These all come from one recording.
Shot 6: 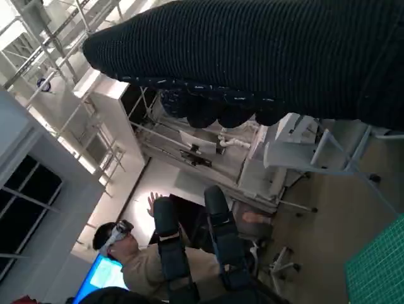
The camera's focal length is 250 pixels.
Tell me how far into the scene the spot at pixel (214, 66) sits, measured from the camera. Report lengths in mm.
Close to 80mm.
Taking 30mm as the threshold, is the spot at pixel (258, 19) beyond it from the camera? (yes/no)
Yes
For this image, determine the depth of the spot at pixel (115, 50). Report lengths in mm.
I'd estimate 90mm.
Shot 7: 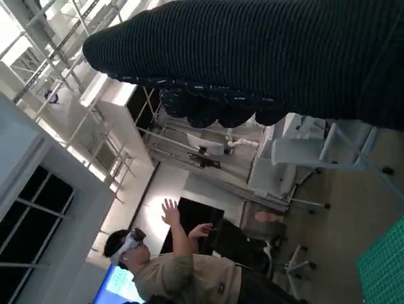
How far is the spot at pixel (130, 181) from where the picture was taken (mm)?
4722mm.
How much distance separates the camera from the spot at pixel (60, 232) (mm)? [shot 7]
It's 3173mm away.
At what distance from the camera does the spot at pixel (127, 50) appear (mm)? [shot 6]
Depth: 88mm.
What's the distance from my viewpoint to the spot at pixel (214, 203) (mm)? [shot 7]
Roughly 4635mm.
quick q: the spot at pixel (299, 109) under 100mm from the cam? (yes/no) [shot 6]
Yes
